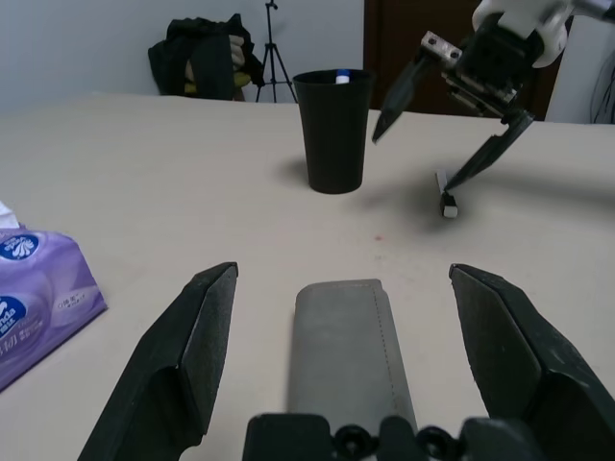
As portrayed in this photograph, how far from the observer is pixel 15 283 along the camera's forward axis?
213mm

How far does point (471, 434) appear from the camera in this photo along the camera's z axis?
5.8 centimetres

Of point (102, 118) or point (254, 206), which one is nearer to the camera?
point (254, 206)

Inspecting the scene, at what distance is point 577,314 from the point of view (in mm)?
242

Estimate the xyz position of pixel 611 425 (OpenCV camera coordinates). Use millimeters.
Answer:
(50, 31, 62)

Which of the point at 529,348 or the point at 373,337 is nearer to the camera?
the point at 529,348

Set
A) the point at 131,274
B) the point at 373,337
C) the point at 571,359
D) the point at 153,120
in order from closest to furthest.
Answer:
the point at 571,359 < the point at 373,337 < the point at 131,274 < the point at 153,120

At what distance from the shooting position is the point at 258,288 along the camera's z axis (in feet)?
0.927

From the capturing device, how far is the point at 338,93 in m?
0.342

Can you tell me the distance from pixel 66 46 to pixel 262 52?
1.129 metres

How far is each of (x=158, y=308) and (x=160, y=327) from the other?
203 mm

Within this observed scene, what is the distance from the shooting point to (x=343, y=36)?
78.98 inches

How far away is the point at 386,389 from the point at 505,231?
0.715 ft

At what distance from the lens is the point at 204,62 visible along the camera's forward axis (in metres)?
1.444

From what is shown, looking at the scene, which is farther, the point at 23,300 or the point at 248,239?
the point at 248,239

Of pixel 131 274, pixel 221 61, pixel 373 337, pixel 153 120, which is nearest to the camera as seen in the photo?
pixel 373 337

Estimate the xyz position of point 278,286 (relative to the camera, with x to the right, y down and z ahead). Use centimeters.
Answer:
(-2.2, 3.9, 28.3)

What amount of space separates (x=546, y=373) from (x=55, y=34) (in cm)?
158.7

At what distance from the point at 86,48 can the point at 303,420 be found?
1621 millimetres

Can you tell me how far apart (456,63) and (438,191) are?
147 mm

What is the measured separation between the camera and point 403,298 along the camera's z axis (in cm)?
26.6

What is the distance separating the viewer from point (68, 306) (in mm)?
240

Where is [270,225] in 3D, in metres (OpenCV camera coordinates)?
(-0.036, -0.009, 0.360)
